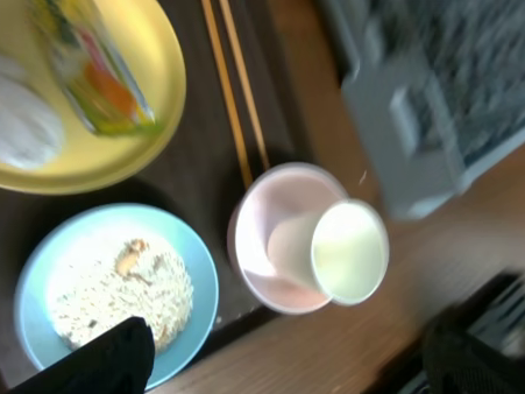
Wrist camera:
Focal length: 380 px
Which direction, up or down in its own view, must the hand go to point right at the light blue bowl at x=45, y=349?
down
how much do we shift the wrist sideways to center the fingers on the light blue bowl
left: 0.148 meters
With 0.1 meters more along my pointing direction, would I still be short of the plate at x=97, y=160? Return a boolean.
true
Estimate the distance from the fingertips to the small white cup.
0.257 meters
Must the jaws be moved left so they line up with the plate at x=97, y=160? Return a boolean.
true
